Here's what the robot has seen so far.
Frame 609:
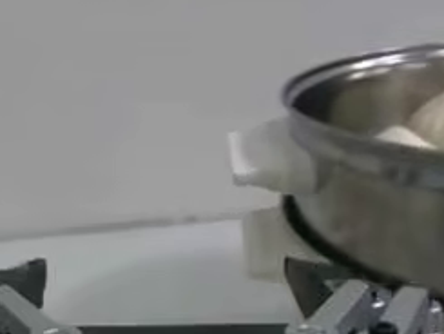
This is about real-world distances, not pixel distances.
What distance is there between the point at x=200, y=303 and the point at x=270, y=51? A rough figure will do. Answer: 283 millimeters
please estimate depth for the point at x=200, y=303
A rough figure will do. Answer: 562 millimeters
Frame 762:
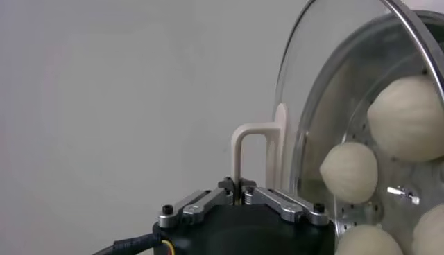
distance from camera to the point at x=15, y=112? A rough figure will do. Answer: 555 millimeters
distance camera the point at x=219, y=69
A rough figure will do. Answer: 513 millimeters
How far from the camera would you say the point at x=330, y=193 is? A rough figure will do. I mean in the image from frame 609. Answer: 324 millimeters
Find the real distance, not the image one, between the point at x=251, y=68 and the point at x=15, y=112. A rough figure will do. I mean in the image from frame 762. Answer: 584 millimeters
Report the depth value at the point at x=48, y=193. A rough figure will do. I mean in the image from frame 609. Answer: 695 millimeters
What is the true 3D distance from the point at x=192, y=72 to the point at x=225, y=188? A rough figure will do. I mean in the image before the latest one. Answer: 144 millimeters
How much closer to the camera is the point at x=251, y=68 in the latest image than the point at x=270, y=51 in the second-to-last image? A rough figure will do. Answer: 154 millimeters
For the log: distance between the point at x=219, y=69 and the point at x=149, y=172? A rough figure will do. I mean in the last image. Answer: 303 millimeters
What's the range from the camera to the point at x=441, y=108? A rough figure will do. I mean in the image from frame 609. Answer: 431 millimeters
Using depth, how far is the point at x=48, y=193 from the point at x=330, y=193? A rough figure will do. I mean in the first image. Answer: 455 millimeters
